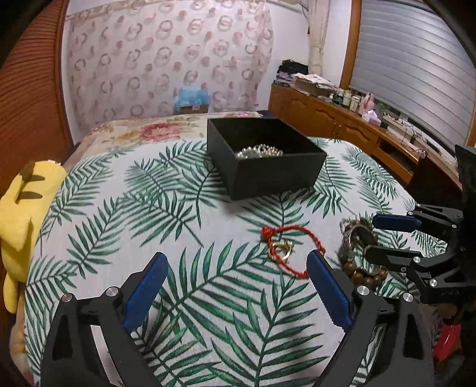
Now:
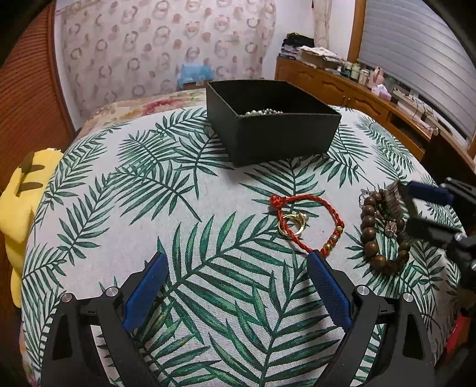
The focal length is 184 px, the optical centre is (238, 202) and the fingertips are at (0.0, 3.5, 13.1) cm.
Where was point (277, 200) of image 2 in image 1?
[267, 230]
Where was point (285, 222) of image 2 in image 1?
[274, 249]
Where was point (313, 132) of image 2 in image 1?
[301, 170]
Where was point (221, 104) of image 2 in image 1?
[220, 141]
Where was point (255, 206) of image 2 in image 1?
[249, 235]
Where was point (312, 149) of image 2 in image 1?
[300, 184]
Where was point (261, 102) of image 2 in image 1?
[255, 138]
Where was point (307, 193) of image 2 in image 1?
[294, 224]
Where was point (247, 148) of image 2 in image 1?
[243, 184]
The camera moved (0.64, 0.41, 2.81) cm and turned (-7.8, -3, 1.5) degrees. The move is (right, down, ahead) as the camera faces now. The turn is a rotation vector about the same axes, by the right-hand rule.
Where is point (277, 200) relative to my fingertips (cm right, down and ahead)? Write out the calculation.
Same point in image 1: (267, 230)
Lens distortion: small
Corrected for the turn = (267, 230) rotated by (7.8, 3, -1.5) degrees = (277, 204)
Disparity in y = 204 - 200 = 4 px, too small to triangulate
Depth: about 14.8 cm
Right of the camera = (x - centre x) * depth / focal length = (277 - 238) * 14.8 / 184 = 3.1 cm
Down from the camera = (y - centre y) * depth / focal length = (200 - 202) * 14.8 / 184 = -0.2 cm
From the fingertips = (right, down, depth) - fingertips = (3.1, -0.2, 14.8) - (0.0, 3.5, 13.1) = (3.1, -3.7, 1.7) cm
Between the fingers? no
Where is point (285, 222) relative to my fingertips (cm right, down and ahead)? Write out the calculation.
Same point in image 1: (274, 249)
Lens distortion: small
Corrected for the turn = (274, 249) rotated by (7.8, 3, -1.5) degrees = (284, 222)
Disparity in x = 284 - 285 = -1 px, too small to triangulate
Depth: about 14.0 cm
Right of the camera = (x - centre x) * depth / focal length = (285 - 238) * 14.0 / 184 = 3.6 cm
Down from the camera = (y - centre y) * depth / focal length = (222 - 202) * 14.0 / 184 = 1.5 cm
From the fingertips = (right, down, depth) - fingertips = (3.6, 1.5, 14.0) - (0.0, 3.5, 13.1) = (3.6, -2.0, 0.9) cm
Between the fingers? maybe
